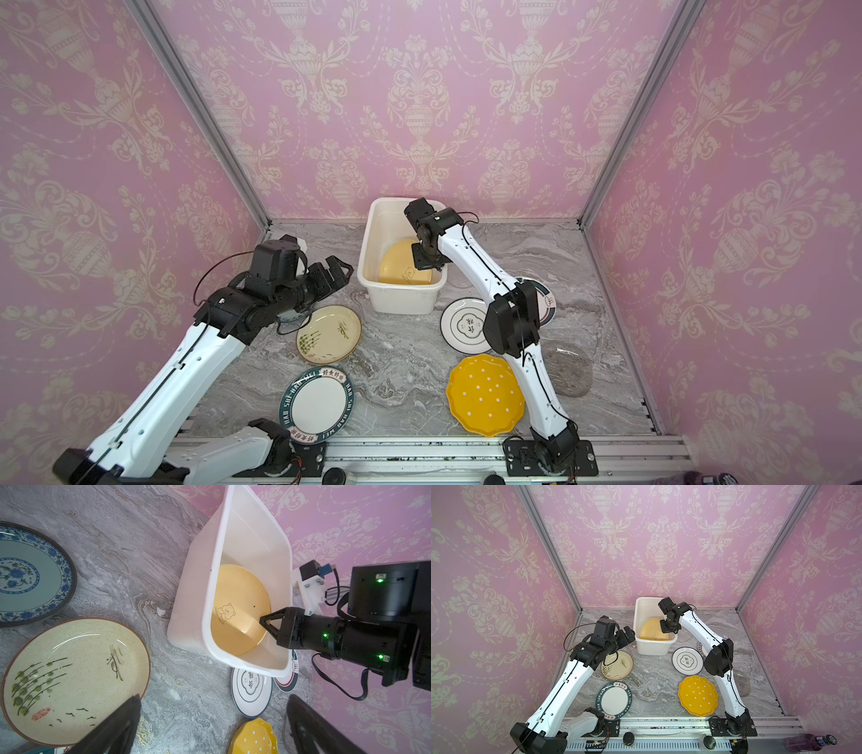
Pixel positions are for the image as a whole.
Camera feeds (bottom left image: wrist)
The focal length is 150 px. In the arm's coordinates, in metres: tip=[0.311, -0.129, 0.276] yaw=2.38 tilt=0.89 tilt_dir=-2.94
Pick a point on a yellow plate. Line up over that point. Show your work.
Yellow plate: at (240, 610)
Where the gripper would land: (137, 670)
Gap right in the image ≈ 0.196 m
Gap up in the image ≈ 0.122 m
Image right, in the arm's axes = (cos(yaw), sin(yaw)) = (cos(2.38), sin(2.38)) = (-0.724, 0.690)
Image up, in the arm's axes = (-sin(yaw), cos(yaw)) = (-0.690, -0.724)
Move = gap right · image right + gap up · image up = 0.196 · (-0.724, 0.690) + 0.122 · (-0.690, -0.724) = (-0.226, 0.047) m
Goal = tip + move = (0.311, -0.129) + (-0.226, 0.047) = (0.085, -0.082) m
Length of the move = √((-0.226)² + 0.047²) = 0.231 m
Lined up before the move (within 0.02 m)? 0.231 ≥ 0.02, so no
